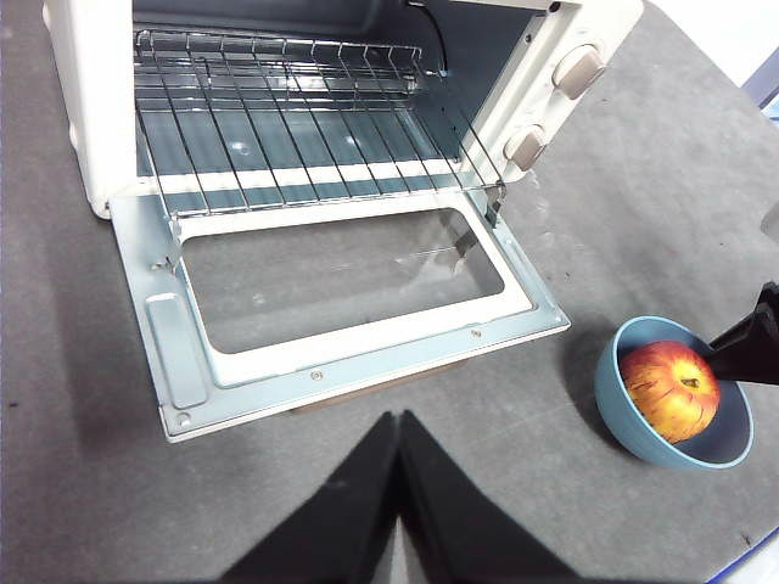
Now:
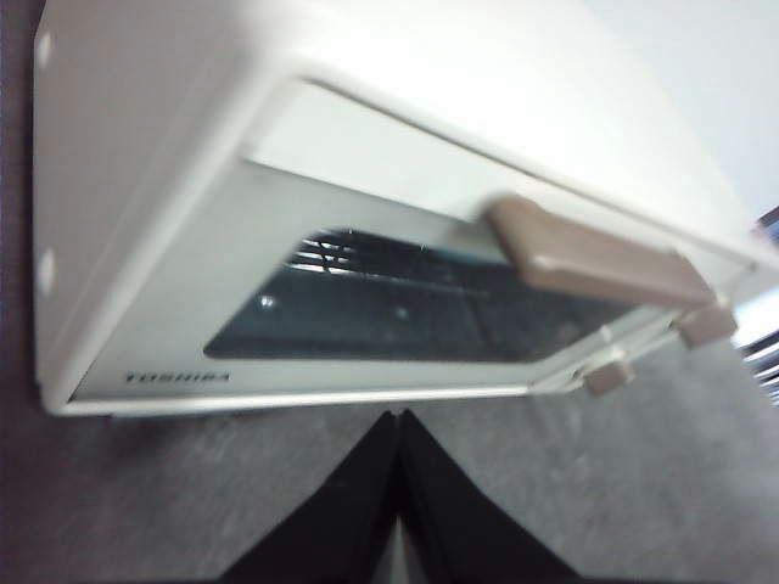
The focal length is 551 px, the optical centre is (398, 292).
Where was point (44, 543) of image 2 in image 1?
[122, 293]
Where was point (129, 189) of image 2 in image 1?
[71, 44]
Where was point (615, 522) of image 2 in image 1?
[582, 273]
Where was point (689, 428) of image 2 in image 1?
[687, 203]
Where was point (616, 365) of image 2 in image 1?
[532, 135]
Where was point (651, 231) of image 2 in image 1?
out of view
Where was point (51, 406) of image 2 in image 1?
[100, 211]
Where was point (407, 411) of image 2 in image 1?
on the gripper
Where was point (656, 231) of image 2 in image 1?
out of view
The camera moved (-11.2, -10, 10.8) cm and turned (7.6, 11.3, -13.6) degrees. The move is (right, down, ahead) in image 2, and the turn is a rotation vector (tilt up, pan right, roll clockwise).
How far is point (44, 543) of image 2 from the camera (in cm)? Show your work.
Match in image 1: (122, 293)
Lens distortion: small
Corrected for the turn = (122, 293) rotated by (-7.6, -11.3, 13.6) degrees = (-31, 283)
Parallax in y = 283 - 543 = -260 px
Pixels from centre = 283 - 292 = -9 px
Depth = (focal length * move down - pixels from centre * move ahead) / parallax = (551 * (-10) - (-9) * 10.8) / (-260) = (-5510 - (-97.2)) / (-260) = -5412.8 / (-260) = 20.8 cm
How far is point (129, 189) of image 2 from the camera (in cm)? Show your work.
Match in image 1: (71, 44)
Lens distortion: small
Corrected for the turn = (71, 44) rotated by (-7.6, -11.3, 13.6) degrees = (0, 14)
Parallax in y = 14 - 189 = -175 px
Pixels from centre = 14 - 292 = -278 px
Depth = (focal length * move down - pixels from centre * move ahead) / parallax = (551 * (-10) - (-278) * 10.8) / (-175) = (-5510 - (-3002.4)) / (-175) = -2507.6 / (-175) = 14.3 cm
